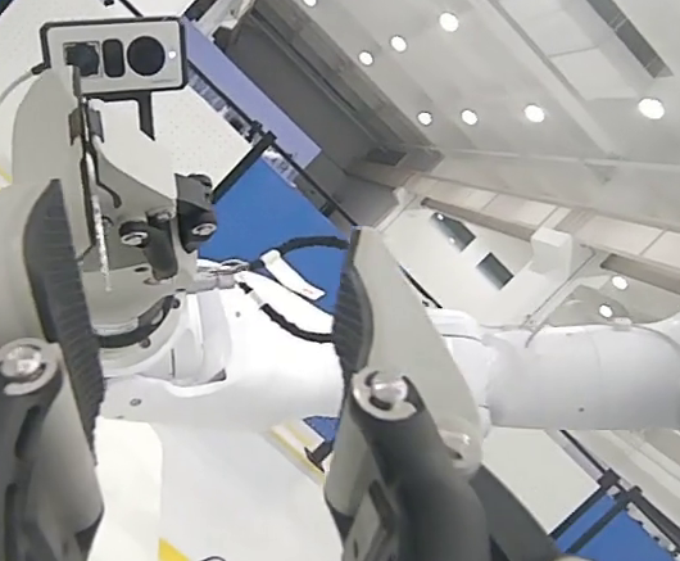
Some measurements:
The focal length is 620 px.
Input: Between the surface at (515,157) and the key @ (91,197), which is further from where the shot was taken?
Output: The surface at (515,157), it's more distant.
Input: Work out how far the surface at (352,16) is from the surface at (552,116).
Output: About 2.1 metres.
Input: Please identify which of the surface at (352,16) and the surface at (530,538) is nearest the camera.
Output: The surface at (530,538) is closest.
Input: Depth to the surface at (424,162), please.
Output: It's 6.8 metres away.
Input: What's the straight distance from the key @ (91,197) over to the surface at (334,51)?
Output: My estimate is 6.5 metres.
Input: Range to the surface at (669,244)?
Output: The depth is 5.5 metres.
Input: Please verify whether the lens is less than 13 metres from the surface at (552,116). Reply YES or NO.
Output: YES
